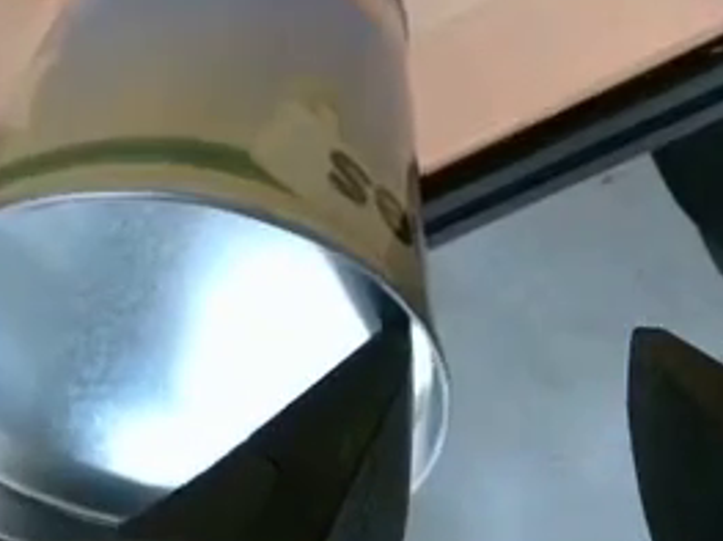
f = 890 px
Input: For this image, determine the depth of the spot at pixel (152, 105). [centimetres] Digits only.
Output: 11.9
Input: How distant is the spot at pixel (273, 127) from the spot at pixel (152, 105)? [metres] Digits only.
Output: 0.016
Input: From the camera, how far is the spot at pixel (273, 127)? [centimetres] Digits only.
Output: 12.0
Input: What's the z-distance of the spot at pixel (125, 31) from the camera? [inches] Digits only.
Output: 5.3
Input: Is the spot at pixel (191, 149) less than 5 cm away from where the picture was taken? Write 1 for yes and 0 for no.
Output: 0
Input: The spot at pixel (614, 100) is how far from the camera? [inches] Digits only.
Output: 11.5
